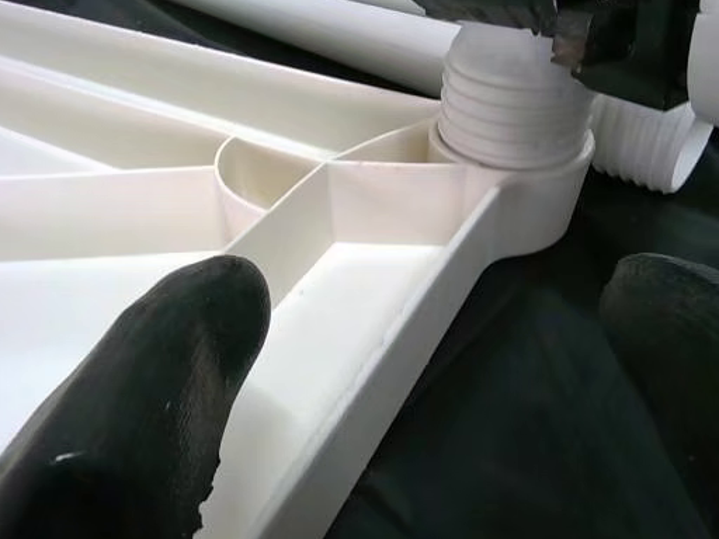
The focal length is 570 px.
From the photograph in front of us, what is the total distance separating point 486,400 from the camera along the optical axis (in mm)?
140

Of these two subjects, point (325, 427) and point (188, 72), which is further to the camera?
point (188, 72)

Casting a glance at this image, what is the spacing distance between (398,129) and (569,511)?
11.8 cm

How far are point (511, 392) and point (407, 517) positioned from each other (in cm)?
4.1

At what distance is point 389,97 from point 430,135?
25mm

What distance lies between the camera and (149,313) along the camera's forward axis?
73mm

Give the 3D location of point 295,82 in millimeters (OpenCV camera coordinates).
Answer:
(-23, -67, 203)

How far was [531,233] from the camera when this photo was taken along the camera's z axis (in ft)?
0.558

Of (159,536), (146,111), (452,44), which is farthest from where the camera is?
(146,111)

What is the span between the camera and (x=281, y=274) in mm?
157

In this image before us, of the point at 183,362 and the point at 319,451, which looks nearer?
the point at 183,362

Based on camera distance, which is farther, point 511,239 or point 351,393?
point 511,239

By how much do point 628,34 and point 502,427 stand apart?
0.089 metres

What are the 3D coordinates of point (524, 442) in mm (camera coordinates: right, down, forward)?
(38, 40, 131)

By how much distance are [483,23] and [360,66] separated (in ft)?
0.437

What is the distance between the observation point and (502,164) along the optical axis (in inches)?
6.10

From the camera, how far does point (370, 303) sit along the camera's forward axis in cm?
15.9

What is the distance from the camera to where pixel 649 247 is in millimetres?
177

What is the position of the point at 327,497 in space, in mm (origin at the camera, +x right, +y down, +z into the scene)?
(-6, 43, 109)

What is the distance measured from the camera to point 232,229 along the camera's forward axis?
0.171 meters

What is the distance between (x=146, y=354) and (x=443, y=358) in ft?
0.316

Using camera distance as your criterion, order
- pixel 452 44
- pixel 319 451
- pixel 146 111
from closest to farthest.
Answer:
1. pixel 319 451
2. pixel 452 44
3. pixel 146 111

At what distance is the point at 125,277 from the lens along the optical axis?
0.566 ft
